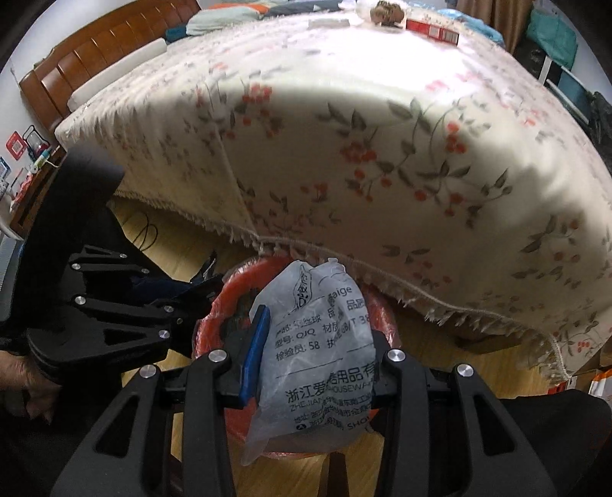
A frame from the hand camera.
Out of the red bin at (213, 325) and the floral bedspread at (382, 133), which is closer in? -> The floral bedspread
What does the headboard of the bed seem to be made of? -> Brown wood
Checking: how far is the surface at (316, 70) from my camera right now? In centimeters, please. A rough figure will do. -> About 14 cm
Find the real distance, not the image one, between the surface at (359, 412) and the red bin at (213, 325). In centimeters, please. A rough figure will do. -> About 33 cm
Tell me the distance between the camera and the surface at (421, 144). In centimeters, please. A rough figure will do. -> About 13 cm
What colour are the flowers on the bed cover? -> Mostly red
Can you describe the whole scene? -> A black gripper holds a crumpled, printed plastic bag over a round red container on the floor of a bedroom. Behind it is a bed with a flower-patterned, fringed cover, and some small items are lying on top. Another black gripper is visible on the left, with a hand near its lower edge.
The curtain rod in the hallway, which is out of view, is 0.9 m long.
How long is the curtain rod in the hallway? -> The curtain rod in the hallway is 0.9 m long.
